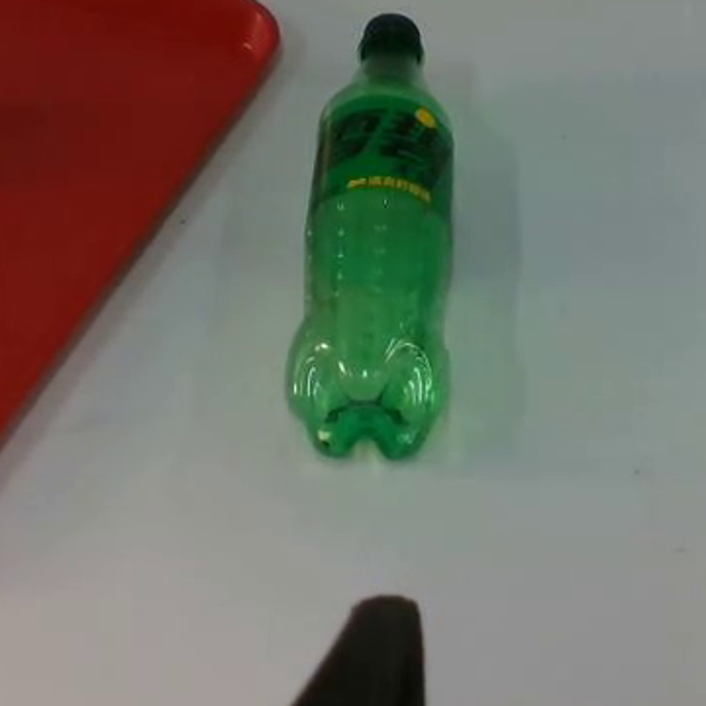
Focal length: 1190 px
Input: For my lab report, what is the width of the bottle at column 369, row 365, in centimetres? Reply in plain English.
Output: Approximately 5.8 centimetres.
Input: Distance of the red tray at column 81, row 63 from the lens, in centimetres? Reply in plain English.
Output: Depth: 63.2 centimetres.
